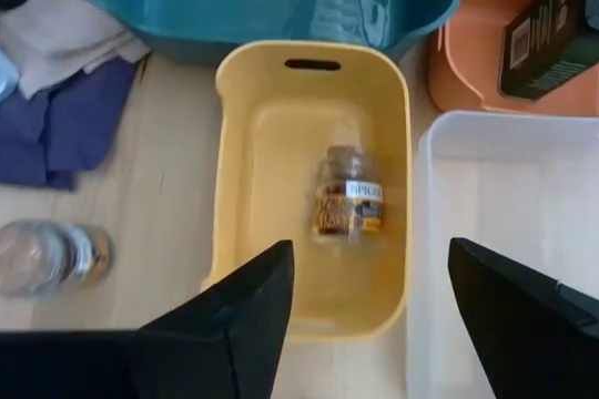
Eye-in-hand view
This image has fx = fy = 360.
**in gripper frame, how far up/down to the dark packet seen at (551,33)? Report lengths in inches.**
2.9 in up

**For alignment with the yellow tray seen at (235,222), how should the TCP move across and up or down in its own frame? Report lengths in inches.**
2.8 in to the left / 1.4 in down

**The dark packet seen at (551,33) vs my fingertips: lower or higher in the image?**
Higher

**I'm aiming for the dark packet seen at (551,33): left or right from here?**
Right

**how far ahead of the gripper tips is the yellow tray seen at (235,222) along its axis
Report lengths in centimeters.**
11.1 cm

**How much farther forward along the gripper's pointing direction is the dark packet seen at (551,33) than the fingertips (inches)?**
5.4 in

